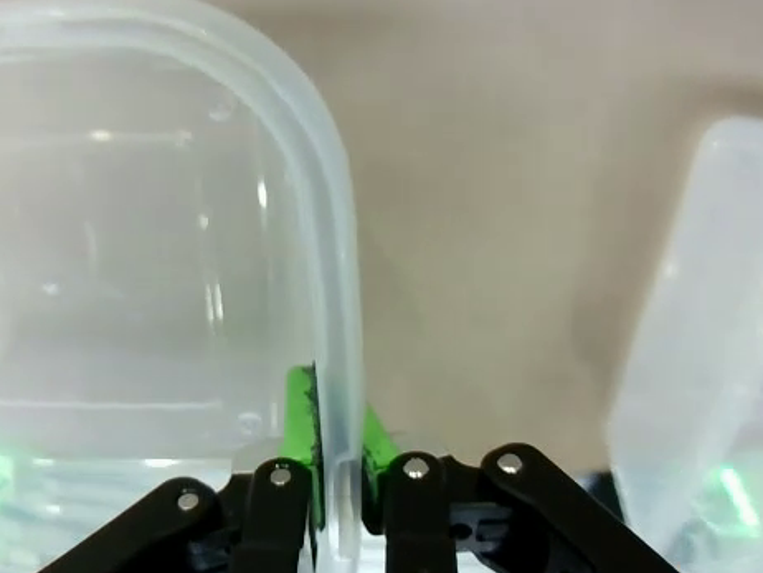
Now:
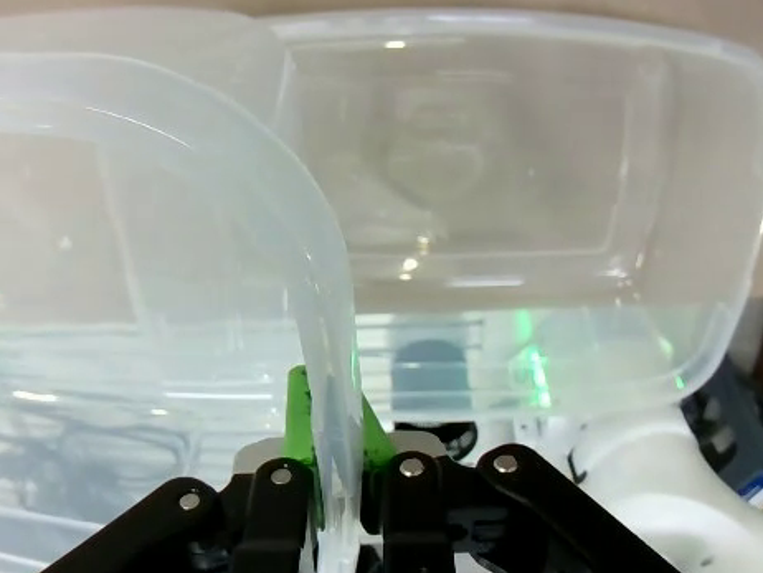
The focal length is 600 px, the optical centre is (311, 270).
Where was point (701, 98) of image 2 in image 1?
out of view
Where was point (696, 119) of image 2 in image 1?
out of view
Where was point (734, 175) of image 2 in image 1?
out of view
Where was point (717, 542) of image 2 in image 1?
out of view
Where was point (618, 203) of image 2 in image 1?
out of view
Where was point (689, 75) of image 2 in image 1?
out of view
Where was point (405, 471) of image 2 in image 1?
on the gripper
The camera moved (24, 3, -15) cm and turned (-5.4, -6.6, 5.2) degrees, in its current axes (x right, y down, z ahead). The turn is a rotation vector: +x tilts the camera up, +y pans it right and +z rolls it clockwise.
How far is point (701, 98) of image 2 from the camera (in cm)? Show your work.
Match in image 1: out of view, so can't triangulate
Depth by eye ≈ 30.5 cm
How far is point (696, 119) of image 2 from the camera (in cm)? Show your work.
Match in image 1: out of view, so can't triangulate
Depth by eye ≈ 31.2 cm
